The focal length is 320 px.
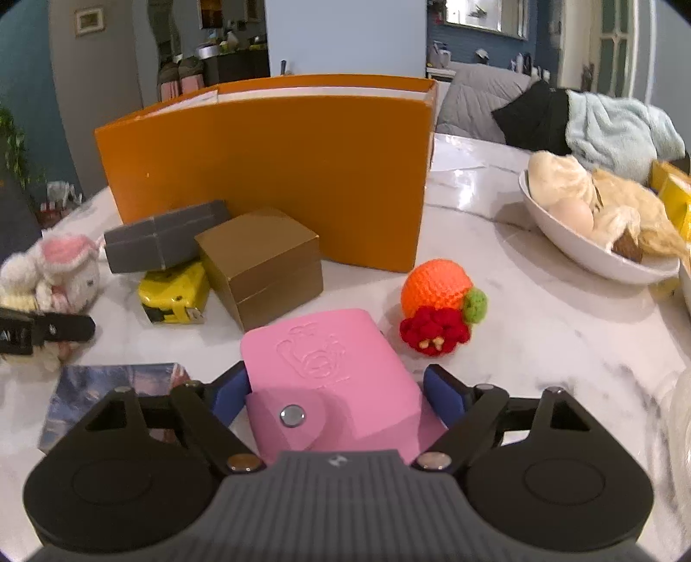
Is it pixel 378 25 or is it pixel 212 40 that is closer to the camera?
pixel 378 25

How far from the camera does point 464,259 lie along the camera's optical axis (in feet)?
0.765

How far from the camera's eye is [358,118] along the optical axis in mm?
158

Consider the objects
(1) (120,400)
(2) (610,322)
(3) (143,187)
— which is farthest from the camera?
(3) (143,187)

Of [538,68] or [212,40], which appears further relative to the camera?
[212,40]

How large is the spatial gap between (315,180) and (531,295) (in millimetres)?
167

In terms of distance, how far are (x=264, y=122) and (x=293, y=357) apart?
13.8 cm

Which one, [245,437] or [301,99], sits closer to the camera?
[245,437]

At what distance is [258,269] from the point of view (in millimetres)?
162

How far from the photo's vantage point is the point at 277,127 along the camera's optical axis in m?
0.173

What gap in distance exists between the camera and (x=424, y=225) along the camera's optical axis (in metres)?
0.271

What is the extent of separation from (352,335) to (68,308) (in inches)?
7.44

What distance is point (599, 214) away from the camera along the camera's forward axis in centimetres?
19.9

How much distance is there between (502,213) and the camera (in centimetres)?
28.9

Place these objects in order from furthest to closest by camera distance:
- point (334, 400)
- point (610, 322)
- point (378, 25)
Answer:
point (378, 25) > point (610, 322) > point (334, 400)

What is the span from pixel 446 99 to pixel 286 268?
35.86 inches

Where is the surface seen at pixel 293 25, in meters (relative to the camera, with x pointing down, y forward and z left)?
(-1.494, 1.348, 0.274)

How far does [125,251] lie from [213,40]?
10.765 feet

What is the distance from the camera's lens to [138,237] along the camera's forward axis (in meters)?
0.169

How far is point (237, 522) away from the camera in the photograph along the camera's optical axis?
1.52 inches

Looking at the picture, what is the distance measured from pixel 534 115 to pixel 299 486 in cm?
88.4

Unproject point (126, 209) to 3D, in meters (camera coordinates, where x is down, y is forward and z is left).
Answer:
(-0.080, 0.258, 0.211)

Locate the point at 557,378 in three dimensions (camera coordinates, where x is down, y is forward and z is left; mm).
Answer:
(50, 151, -124)
